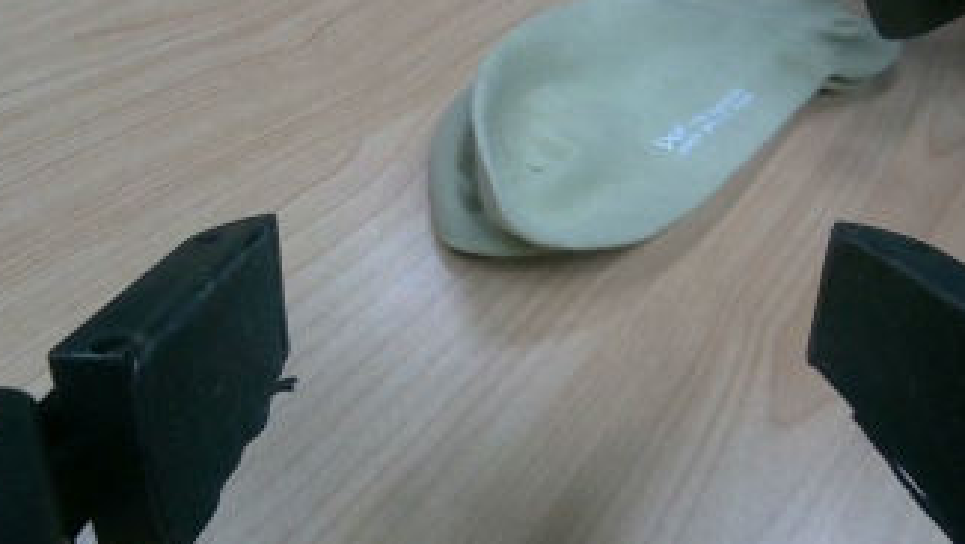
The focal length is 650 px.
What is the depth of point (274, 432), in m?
0.134
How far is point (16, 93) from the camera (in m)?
0.187
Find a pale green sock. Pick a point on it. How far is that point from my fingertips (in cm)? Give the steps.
Where the fingertips would meet: pixel (545, 275), depth ≈ 11.4 cm
Pale green sock: pixel (648, 123), depth ≈ 19.7 cm
Ahead = object depth − fingertip depth = 19.7 − 11.4 = 8.3 cm
Right of the fingertips ≈ 3.9 cm
Down from the fingertips ≈ -4.1 cm
Total distance = √(ahead² + right² + down²) = √(8.3² + 3.9² + (-4.1)²) = 10.0 cm
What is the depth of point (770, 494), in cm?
13.7
